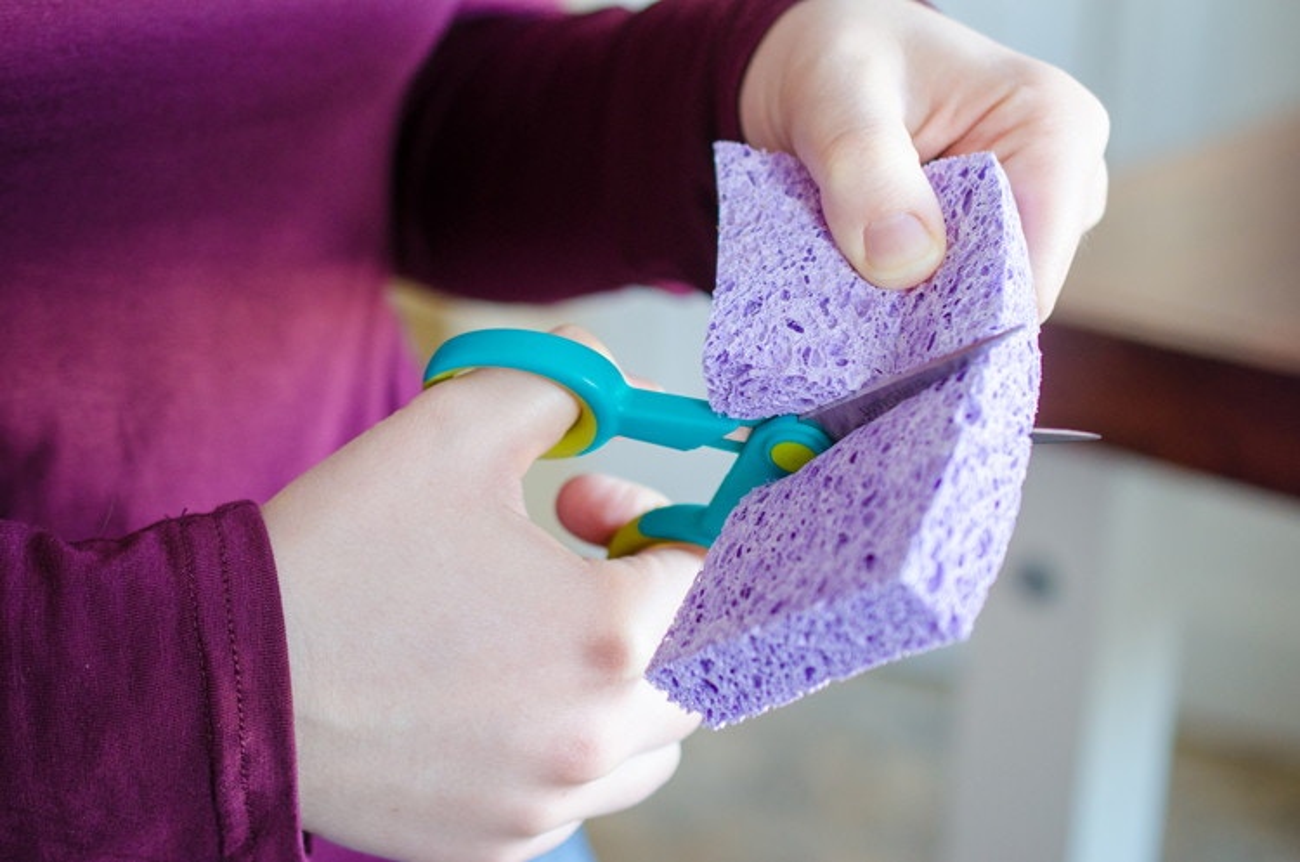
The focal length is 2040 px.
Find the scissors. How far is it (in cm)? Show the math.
Location: (690, 420)
Edge pixels: (425, 384), (1091, 436)
Size in pixels = sqrt((1091 - 425)^2 + (436 - 384)^2) = 668 px
True size: about 14.1 cm
Distance = focal length * true size / size in pixels = 2040 * 14.1 / 668 = 43.1 cm
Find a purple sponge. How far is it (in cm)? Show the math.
Location: (888, 477)
Edge pixels: (799, 696), (929, 165)
Size in pixels = sqrt((929 - 799)^2 + (696 - 165)^2) = 547 px
True size: about 10.4 cm
Distance = focal length * true size / size in pixels = 2040 * 10.4 / 547 = 38.8 cm
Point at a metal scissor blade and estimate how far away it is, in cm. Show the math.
Location: (897, 389)
Edge pixels: (819, 425), (1023, 328)
Size in pixels = sqrt((1023 - 819)^2 + (425 - 328)^2) = 226 px
True size: about 4.5 cm
Distance = focal length * true size / size in pixels = 2040 * 4.5 / 226 = 40.6 cm
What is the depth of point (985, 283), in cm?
39.8
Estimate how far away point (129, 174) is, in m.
0.48
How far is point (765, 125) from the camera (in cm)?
49.5
